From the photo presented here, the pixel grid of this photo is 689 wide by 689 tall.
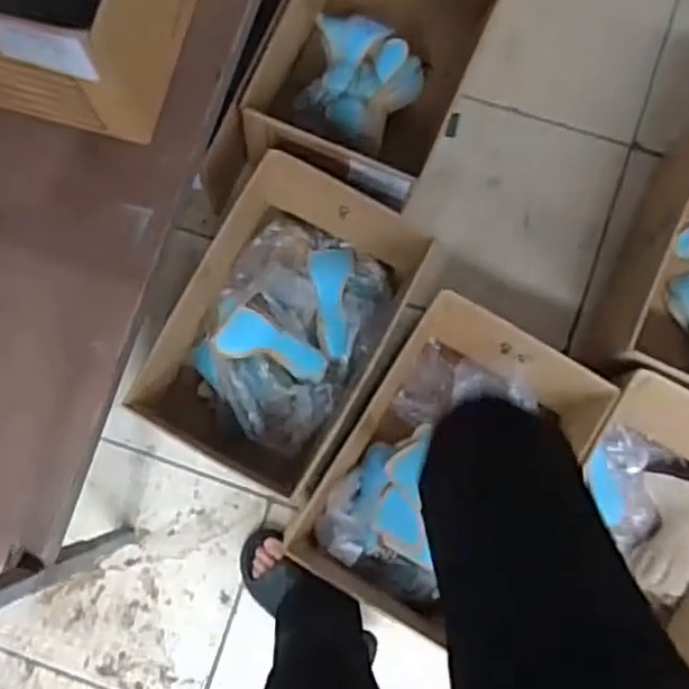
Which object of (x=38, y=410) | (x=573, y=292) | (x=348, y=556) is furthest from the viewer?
(x=573, y=292)

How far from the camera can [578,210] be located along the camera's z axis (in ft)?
4.678

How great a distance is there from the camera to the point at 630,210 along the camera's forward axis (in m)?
1.421

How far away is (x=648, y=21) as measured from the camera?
1.518 m

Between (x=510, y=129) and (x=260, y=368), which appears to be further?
(x=510, y=129)

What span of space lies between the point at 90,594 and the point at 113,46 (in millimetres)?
885

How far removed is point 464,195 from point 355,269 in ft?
0.927

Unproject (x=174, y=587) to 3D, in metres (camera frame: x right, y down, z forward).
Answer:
(-0.291, 0.417, 1.258)

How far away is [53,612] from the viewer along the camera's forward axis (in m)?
1.237

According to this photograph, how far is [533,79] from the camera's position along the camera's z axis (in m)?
1.475

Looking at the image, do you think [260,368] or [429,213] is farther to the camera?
[429,213]

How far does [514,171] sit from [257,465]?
0.710 meters

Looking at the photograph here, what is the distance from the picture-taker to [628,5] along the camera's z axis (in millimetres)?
1518

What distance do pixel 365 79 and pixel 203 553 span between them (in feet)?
2.807

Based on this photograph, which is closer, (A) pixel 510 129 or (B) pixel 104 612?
(B) pixel 104 612

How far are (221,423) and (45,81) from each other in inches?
25.81

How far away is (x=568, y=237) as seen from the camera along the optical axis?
141.3 cm

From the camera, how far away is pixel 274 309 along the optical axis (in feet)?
3.926

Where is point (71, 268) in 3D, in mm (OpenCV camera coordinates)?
(-322, -89, 867)

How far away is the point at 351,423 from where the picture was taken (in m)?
1.121

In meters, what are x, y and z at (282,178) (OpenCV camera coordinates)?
(-0.101, -0.261, 1.208)

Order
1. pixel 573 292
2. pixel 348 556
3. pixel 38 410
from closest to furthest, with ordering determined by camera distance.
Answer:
pixel 38 410 → pixel 348 556 → pixel 573 292

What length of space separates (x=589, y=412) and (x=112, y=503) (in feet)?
2.583
